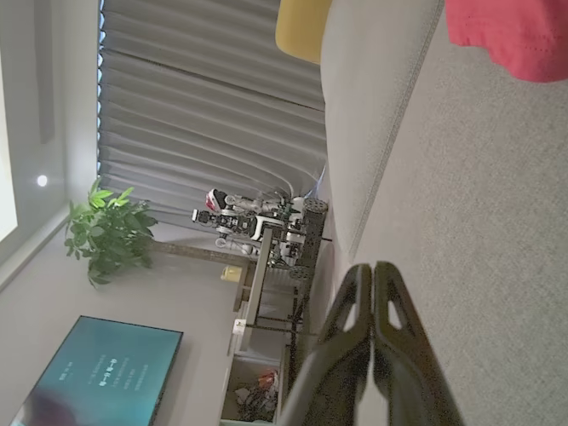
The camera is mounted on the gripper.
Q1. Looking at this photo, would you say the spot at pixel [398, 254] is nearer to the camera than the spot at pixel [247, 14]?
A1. Yes

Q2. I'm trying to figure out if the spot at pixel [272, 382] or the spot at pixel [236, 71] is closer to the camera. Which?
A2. The spot at pixel [272, 382]

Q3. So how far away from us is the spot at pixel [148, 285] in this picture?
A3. 3.69 metres

